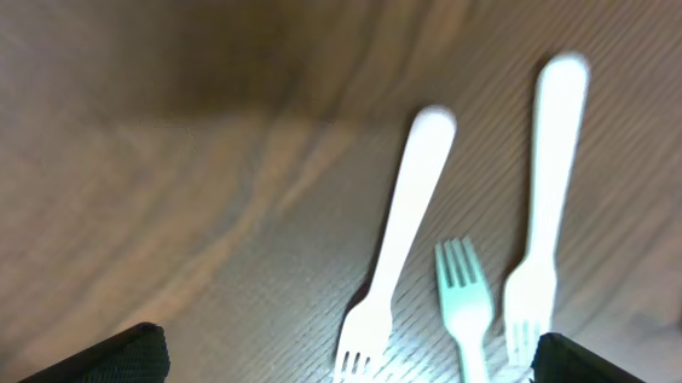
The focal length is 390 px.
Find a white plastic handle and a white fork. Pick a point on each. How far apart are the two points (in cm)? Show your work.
White plastic handle: at (432, 132), depth ~ 19.8 cm
White fork: at (564, 77), depth ~ 20.1 cm
Difference in the image plane ~ 7.5 cm
Depth difference = 20.1 - 19.8 = 0.3 cm
Straight-line distance = sqrt(difference in the image plane**2 + depth difference**2) = sqrt(7.5**2 + 0.3**2) = 7.5 cm
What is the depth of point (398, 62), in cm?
20.2
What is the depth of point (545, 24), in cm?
19.9
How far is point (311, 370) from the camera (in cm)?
22.1
